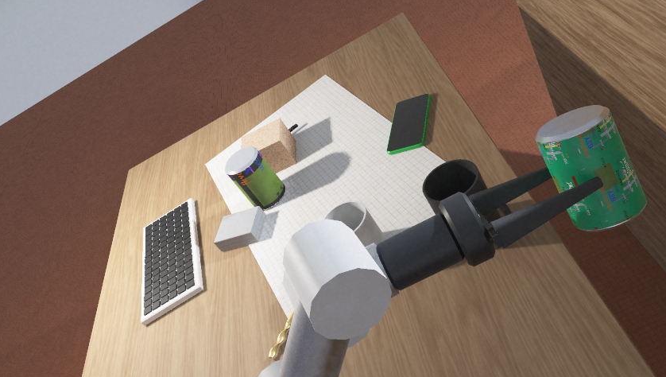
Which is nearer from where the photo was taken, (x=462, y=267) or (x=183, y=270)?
(x=462, y=267)

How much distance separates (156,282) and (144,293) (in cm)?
3.1

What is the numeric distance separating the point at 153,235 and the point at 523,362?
857 mm

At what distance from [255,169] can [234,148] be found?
1.064 ft

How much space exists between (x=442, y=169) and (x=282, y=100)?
717mm

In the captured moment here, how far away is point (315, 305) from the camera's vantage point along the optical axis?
520 millimetres

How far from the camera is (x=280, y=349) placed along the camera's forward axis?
2.997 feet

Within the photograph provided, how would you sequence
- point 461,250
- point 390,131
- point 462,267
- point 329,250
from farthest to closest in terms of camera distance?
point 390,131, point 462,267, point 461,250, point 329,250

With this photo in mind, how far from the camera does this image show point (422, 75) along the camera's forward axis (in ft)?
4.124

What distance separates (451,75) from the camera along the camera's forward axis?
2.582m

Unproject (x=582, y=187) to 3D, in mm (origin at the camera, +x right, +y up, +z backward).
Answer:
(236, 1, -575)

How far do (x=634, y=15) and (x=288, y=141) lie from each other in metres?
0.671

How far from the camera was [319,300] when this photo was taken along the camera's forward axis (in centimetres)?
51.9

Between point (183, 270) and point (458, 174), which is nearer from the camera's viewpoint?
point (458, 174)

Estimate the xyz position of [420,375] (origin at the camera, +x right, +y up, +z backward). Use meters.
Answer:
(0.110, -0.234, -0.764)

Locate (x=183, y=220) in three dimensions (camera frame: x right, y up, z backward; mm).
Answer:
(-315, -68, -1286)

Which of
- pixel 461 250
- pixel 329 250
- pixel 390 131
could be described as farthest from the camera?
pixel 390 131

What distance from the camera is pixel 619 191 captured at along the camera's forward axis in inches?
23.07

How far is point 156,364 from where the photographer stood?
1030 mm

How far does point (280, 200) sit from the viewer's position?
3.905ft

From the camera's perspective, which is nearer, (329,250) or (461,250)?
(329,250)

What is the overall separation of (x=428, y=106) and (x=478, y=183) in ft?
1.256

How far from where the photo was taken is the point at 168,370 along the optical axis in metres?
1.005
